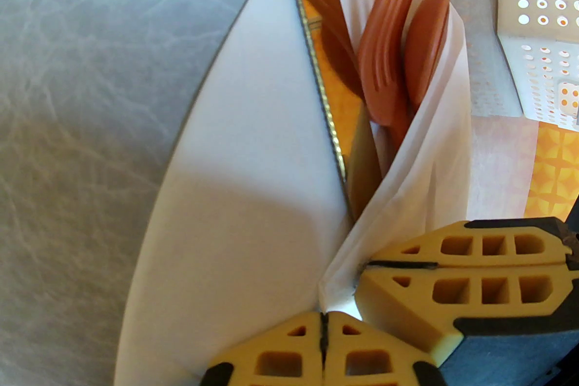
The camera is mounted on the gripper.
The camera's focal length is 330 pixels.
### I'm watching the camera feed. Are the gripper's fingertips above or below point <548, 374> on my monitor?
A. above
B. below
A

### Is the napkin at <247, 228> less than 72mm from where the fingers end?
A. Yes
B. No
A

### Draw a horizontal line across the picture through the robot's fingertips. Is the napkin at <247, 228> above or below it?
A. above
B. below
A

